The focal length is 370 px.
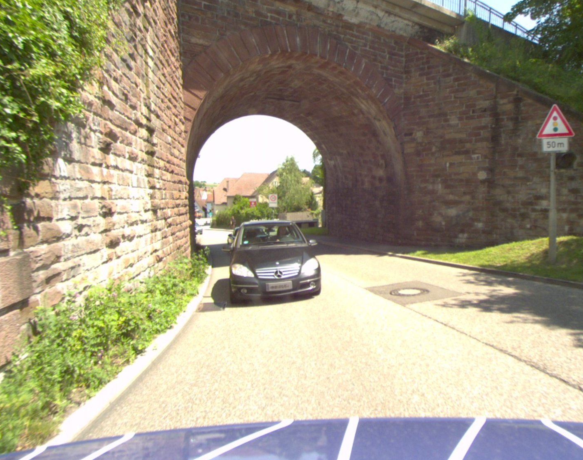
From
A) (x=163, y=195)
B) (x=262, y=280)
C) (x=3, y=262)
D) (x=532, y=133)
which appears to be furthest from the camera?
(x=532, y=133)

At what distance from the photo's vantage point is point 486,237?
12.4 metres

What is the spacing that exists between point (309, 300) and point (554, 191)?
30.4 ft

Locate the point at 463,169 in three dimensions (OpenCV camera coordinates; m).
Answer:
(6.36, -2.23, 12.82)

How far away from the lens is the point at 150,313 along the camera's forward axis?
5.79 meters

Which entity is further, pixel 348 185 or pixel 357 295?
pixel 348 185

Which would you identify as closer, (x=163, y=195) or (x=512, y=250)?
(x=163, y=195)

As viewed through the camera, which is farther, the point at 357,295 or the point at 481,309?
the point at 357,295

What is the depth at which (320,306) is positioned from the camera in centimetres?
725

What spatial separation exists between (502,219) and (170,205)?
10.5 m

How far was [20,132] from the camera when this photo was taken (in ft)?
10.0

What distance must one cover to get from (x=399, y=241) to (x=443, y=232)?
1.95 m

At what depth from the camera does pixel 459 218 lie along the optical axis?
42.7 ft

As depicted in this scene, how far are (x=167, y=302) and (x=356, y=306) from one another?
330cm

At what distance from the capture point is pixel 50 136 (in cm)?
331

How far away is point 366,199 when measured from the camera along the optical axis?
1806 centimetres

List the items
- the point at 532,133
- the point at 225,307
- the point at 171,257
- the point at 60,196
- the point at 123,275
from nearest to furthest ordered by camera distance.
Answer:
the point at 60,196 < the point at 123,275 < the point at 225,307 < the point at 171,257 < the point at 532,133

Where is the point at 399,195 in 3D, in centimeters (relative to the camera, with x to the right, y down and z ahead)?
(454, -144, 1494)

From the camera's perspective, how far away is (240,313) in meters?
7.24

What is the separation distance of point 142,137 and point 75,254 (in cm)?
315

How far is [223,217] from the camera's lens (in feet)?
195

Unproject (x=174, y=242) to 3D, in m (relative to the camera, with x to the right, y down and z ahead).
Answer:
(-2.69, 0.31, 9.71)

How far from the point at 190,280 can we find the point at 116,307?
4112 mm
